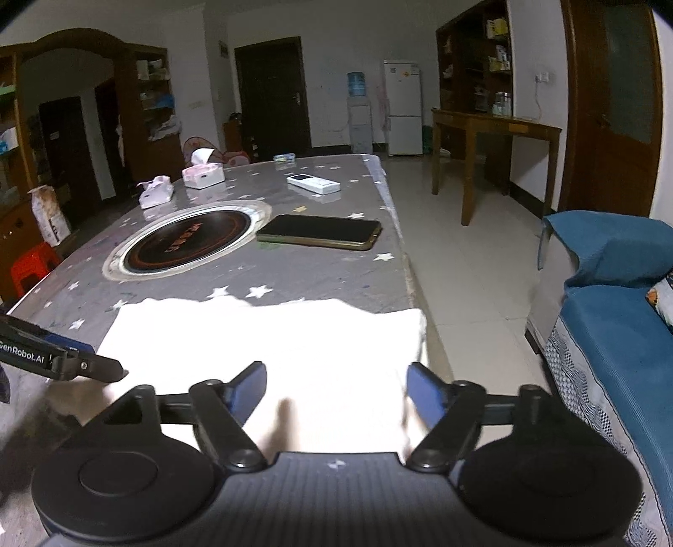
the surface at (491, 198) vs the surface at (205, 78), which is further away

Looks like the surface at (205, 78).

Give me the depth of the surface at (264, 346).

Roughly 21 cm from the viewpoint.

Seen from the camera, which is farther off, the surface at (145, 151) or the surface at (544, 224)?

The surface at (145, 151) is deeper.

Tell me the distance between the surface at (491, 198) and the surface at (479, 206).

That's roughly 29 cm.

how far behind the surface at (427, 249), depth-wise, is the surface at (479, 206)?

I'd say 58 cm.

